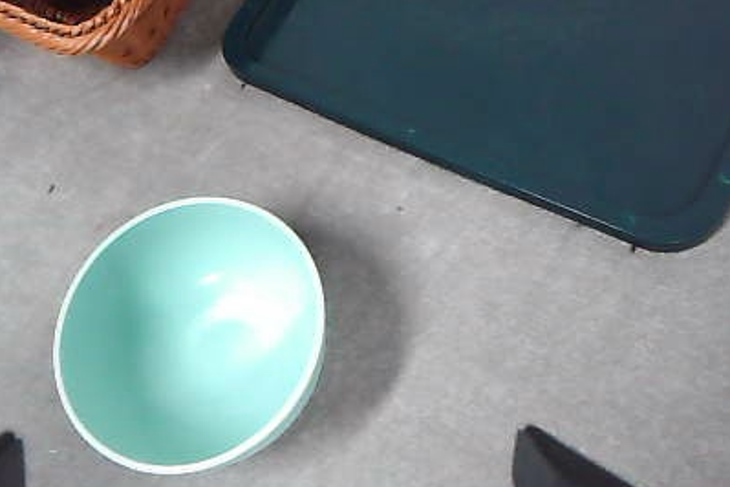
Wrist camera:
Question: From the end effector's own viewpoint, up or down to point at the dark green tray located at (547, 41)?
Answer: Head up to aim at the dark green tray located at (547, 41).

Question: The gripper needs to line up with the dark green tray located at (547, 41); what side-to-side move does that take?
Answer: Roughly 13.5 cm to the right for the dark green tray located at (547, 41).

